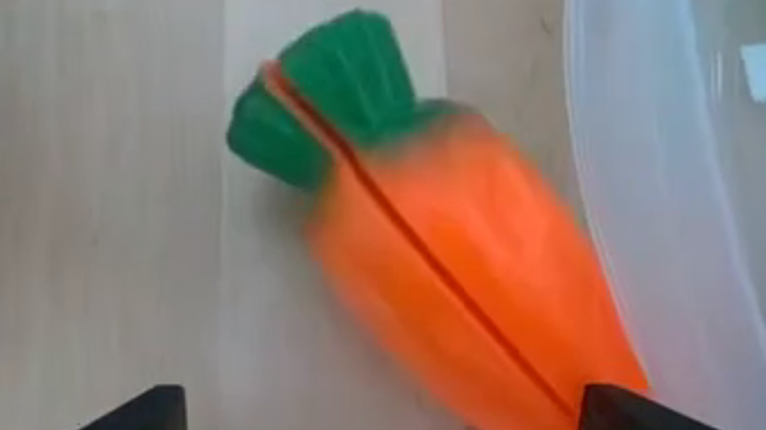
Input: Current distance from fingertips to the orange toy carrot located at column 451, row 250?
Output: 28 millimeters
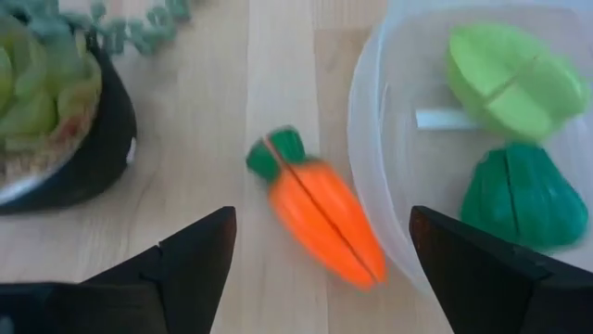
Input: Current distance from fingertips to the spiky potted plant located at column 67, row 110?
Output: 115 millimeters
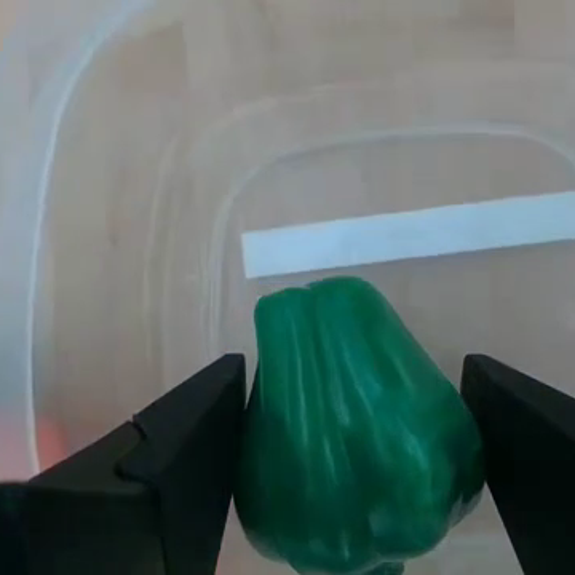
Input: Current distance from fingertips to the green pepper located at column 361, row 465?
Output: 28 millimeters
